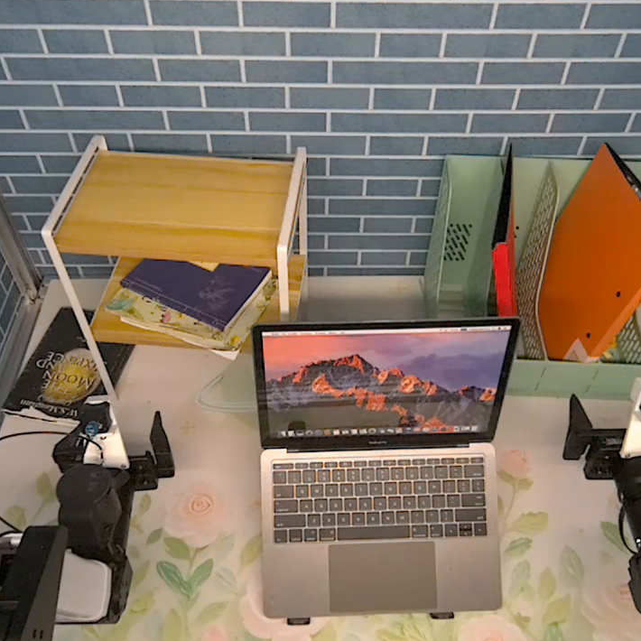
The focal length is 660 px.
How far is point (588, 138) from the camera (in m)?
1.045
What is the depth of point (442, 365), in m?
0.773
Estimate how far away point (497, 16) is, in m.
0.894
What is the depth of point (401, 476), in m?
0.865
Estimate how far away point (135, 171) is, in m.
0.905
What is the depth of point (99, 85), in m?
0.974
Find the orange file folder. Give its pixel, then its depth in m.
(612, 237), 0.851 m
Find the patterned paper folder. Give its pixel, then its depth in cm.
(544, 206), 106.0 cm
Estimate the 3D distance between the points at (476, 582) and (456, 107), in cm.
67.7
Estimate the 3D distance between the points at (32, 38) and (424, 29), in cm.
54.2
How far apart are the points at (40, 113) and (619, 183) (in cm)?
85.9
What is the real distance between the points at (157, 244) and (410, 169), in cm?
46.3
